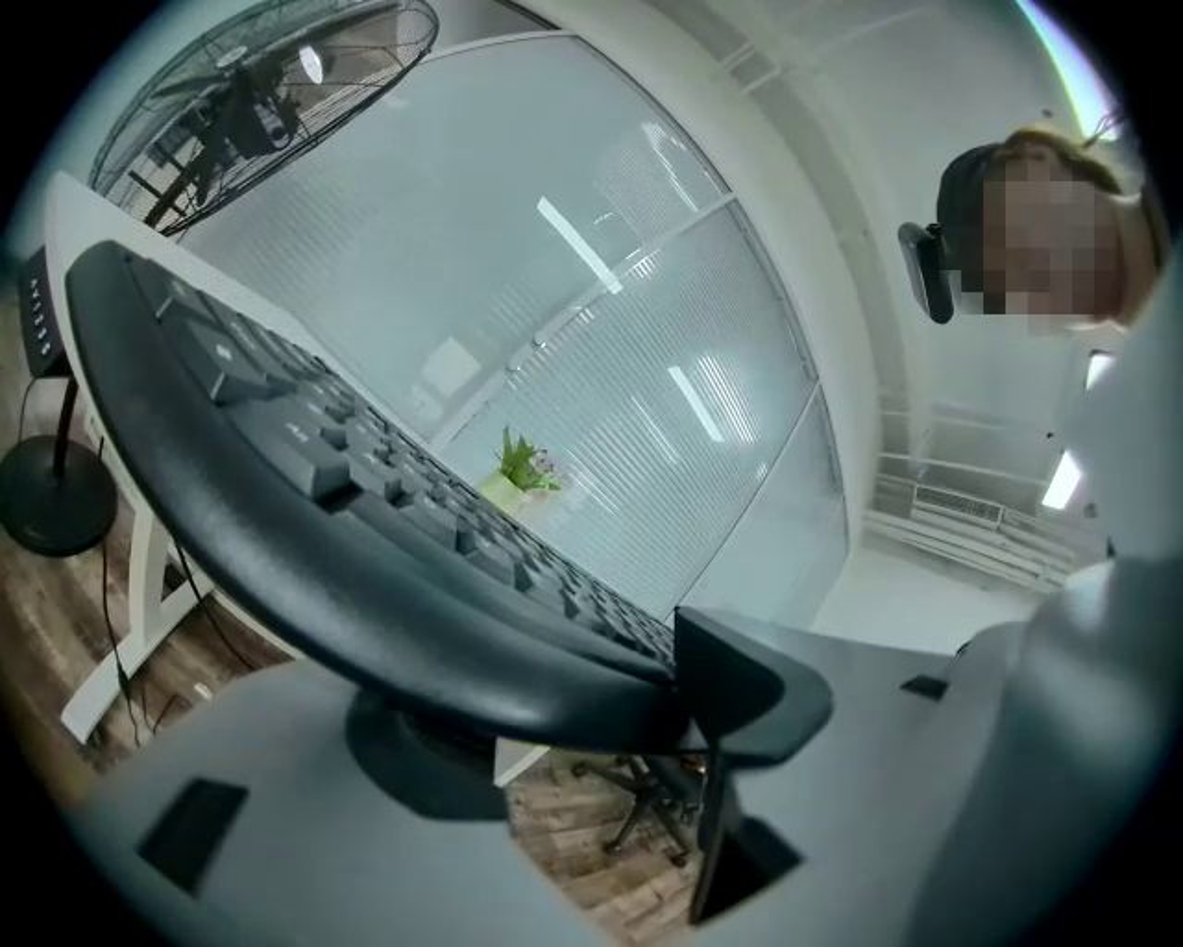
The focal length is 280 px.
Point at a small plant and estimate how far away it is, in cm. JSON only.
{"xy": [527, 468], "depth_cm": 46.4}
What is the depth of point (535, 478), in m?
0.471
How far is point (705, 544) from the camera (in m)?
1.086
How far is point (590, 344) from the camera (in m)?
0.734
